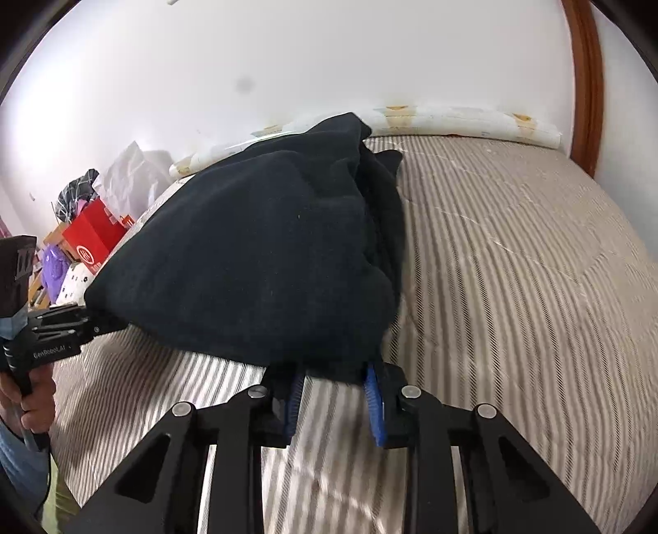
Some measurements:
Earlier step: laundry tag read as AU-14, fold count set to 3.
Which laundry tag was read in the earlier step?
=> AU-14
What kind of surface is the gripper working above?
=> A striped, fabric-covered bed or mattress
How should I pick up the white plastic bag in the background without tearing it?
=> Grasp it gently by its gathered top and lift slowly, in case there is something inside.
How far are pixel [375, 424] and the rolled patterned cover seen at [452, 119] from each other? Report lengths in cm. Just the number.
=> 45.8
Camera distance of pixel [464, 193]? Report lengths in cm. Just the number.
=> 23.5
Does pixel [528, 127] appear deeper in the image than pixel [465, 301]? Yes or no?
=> yes
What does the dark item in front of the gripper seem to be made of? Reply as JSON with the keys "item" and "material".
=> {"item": "dark item in front of the gripper", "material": "soft fabric"}
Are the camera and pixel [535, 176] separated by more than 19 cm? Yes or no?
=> yes
